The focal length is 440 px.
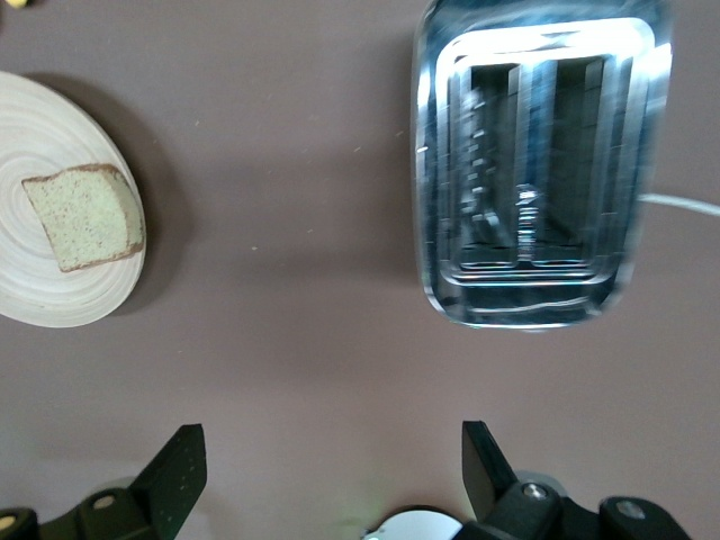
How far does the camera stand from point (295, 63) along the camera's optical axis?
1.488ft

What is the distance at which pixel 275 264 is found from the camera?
1.762 ft

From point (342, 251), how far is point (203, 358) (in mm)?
255

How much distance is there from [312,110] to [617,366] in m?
0.475

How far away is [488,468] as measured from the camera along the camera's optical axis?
0.117 meters

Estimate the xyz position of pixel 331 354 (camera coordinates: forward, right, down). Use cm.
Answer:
(57.4, -4.1, 10.9)

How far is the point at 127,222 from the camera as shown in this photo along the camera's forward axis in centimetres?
46.8

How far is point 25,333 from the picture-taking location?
617 millimetres

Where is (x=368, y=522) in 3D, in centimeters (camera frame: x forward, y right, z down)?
(67.5, 0.9, 39.2)

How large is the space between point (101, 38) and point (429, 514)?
0.746 metres

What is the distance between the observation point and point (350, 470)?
2.104ft

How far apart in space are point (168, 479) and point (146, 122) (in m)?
0.477

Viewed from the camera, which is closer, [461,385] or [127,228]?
[127,228]

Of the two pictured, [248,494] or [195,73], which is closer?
[195,73]

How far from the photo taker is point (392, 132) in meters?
0.467

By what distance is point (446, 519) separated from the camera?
0.645 m

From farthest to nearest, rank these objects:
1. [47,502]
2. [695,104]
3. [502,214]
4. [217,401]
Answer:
[47,502] > [217,401] > [695,104] > [502,214]

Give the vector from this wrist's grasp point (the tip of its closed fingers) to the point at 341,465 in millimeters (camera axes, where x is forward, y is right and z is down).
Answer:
(475, -20, 225)

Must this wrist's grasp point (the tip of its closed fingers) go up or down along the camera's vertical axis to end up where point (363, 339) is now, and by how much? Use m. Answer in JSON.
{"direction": "down", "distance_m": 0.027}

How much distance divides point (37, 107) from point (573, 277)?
55.7 cm

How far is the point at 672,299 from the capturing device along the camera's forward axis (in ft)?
1.636

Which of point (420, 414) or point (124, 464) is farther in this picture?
point (124, 464)

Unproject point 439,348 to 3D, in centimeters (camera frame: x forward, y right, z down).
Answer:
(55.4, 9.7, 9.7)

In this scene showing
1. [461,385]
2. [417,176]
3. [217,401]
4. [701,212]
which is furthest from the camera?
[217,401]

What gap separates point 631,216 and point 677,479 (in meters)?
0.491

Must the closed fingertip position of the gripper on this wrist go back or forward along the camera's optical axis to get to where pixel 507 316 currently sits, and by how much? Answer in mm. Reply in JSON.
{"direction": "forward", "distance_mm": 171}

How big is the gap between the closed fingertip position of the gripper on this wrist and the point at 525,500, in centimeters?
8.0
